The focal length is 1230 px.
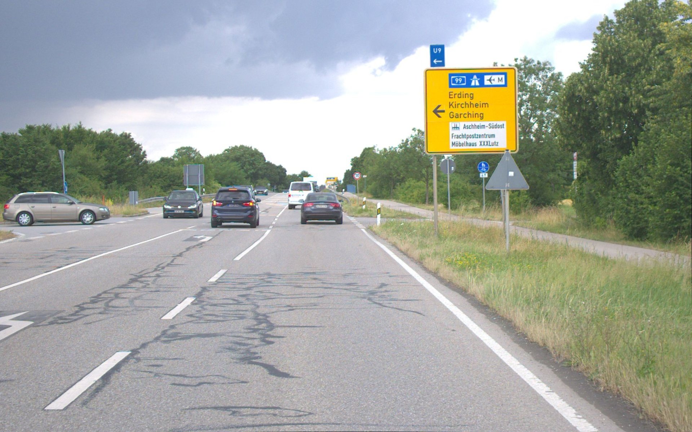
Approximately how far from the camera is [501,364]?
420 inches

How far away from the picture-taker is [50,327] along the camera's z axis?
44.0 ft

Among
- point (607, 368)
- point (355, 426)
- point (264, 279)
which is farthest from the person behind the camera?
point (264, 279)

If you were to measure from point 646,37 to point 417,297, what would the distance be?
93.2ft

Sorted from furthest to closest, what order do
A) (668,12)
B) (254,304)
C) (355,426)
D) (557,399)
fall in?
(668,12) > (254,304) > (557,399) > (355,426)

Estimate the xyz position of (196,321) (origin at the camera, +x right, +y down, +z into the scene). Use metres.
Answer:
(-1.67, 1.24, 14.05)

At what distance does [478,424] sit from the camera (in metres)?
8.01

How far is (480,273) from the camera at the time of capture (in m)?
18.4

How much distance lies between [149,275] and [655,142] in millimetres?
19282

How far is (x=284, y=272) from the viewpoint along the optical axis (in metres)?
22.3

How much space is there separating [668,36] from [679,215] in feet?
41.8

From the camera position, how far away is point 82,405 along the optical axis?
860 cm

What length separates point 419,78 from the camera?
34.4 m

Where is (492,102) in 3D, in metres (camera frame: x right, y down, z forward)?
(4.13, -3.03, 34.33)

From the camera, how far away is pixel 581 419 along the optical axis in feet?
26.8

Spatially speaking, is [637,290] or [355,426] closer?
[355,426]

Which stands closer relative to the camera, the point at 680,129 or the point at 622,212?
the point at 680,129

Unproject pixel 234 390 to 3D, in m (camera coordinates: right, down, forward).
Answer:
(-0.82, 1.33, 9.23)

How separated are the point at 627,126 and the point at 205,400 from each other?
34.8m

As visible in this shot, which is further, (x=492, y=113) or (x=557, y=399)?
(x=492, y=113)

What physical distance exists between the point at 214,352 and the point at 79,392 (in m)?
2.33

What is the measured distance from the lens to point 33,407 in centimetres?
860

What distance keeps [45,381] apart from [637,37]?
35.8 m
